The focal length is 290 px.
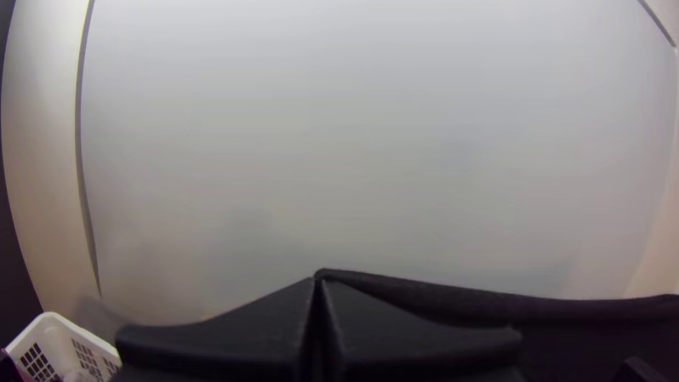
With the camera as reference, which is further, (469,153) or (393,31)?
(469,153)

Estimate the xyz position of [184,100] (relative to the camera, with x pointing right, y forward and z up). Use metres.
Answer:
(-0.293, 0.488, 0.178)

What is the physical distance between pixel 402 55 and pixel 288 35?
195mm

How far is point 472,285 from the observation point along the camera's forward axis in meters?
0.622

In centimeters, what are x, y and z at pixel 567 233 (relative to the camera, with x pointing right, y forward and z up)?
(59.1, 58.4, -9.7)

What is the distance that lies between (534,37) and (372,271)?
0.595m

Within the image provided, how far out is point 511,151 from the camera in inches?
19.58

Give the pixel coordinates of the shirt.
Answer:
[610,339]

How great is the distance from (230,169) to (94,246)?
0.531 meters

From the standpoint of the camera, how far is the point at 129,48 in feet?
1.466

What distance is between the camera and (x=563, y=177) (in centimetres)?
52.9

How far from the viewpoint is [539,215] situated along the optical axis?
0.565 metres

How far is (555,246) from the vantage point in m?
0.593

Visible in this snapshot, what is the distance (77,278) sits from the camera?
64.4 cm

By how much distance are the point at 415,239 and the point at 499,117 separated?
0.295 metres

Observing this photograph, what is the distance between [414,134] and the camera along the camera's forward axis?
1.673ft

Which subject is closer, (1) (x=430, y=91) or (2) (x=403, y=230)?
(1) (x=430, y=91)
